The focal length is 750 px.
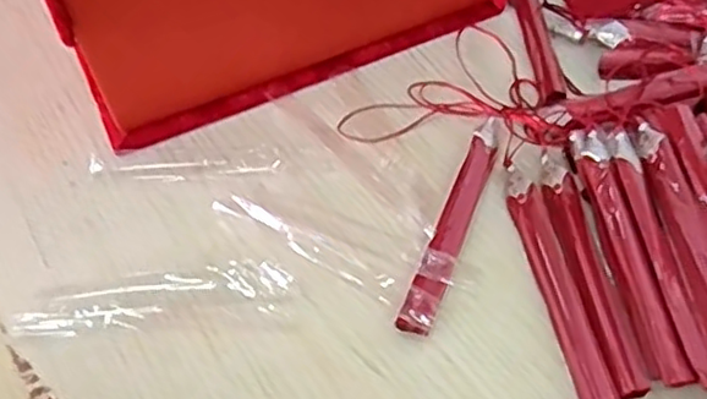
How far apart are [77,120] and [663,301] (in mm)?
278

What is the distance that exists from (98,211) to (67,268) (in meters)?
0.030

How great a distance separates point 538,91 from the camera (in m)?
0.363

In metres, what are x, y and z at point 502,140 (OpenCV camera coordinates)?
(0.069, -0.027, 0.344)

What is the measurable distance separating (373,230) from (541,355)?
8.6cm

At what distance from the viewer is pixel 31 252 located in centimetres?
32.4

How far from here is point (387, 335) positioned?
29.8cm

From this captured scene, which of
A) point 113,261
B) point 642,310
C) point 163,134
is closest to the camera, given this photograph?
point 642,310

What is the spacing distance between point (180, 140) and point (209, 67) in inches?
1.46

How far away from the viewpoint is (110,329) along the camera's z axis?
0.303 metres

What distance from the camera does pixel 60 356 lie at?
0.298 metres

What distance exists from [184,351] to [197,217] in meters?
0.064

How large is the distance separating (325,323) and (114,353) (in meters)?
0.085

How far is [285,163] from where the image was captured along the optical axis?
0.345m

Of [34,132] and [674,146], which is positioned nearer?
[674,146]

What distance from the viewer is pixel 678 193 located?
0.984 feet

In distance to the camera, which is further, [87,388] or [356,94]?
[356,94]

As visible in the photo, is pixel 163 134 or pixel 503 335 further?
pixel 163 134

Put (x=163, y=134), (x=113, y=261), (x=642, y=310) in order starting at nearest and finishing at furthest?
(x=642, y=310)
(x=113, y=261)
(x=163, y=134)

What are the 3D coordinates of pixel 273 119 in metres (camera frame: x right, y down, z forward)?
(-0.039, -0.039, 0.361)

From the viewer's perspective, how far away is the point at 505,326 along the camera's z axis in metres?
0.300

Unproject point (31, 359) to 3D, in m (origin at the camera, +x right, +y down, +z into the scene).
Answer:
(-0.128, 0.063, 0.297)

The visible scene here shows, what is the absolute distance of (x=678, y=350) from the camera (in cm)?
27.9
